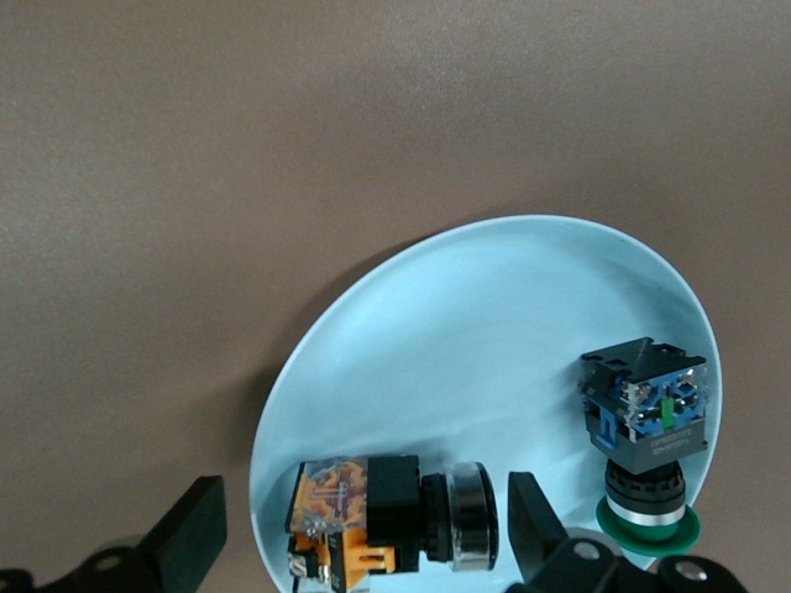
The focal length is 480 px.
the light blue plate at (443,358) axial distance ahead of gripper:
1.6cm
the light blue plate at (443,358) left or right of hand:
Right
Image up/down needed from the gripper's centerline for the light blue plate at (443,358):
Up
